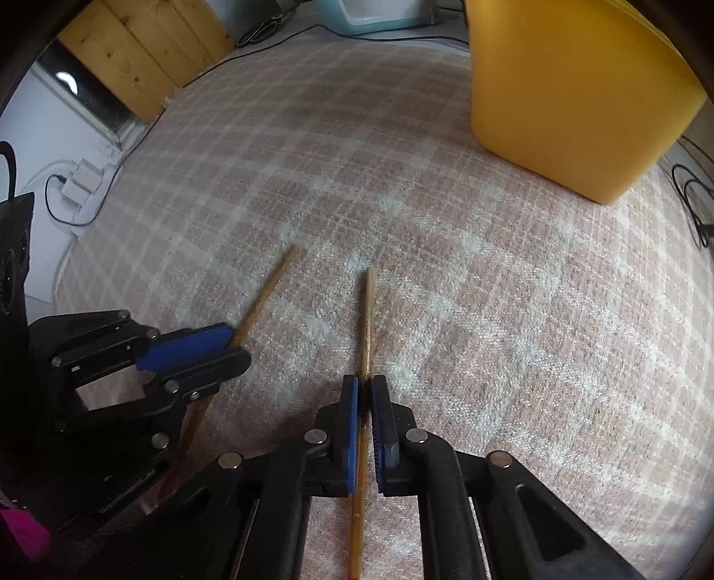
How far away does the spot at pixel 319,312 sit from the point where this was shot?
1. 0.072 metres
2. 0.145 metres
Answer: 2
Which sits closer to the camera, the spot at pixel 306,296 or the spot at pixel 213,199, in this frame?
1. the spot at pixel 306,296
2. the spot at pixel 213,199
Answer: 1
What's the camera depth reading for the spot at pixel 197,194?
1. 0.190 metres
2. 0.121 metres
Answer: 1
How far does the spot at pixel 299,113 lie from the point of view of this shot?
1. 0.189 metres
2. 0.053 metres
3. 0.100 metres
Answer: 1
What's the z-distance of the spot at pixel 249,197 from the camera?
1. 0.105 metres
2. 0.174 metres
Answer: 2
